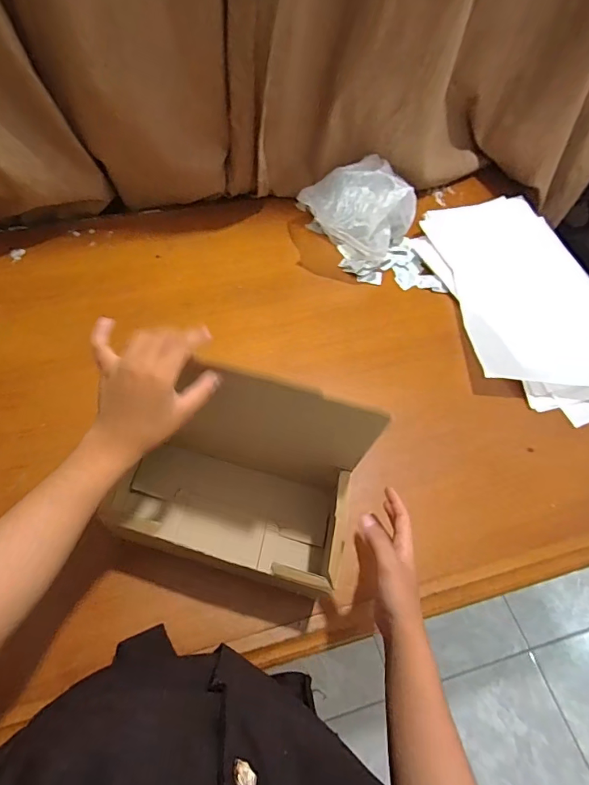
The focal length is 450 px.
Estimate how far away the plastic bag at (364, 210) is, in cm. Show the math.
Opposite edges: (333, 169), (397, 245)
Actual size ≈ 17.6 cm
Apparent size = √((397 - 333)² + (245 - 169)²) = 99 px
Distance from the camera = focal length · actual size / apparent size = 450 · 17.6 / 99 = 80.0 cm
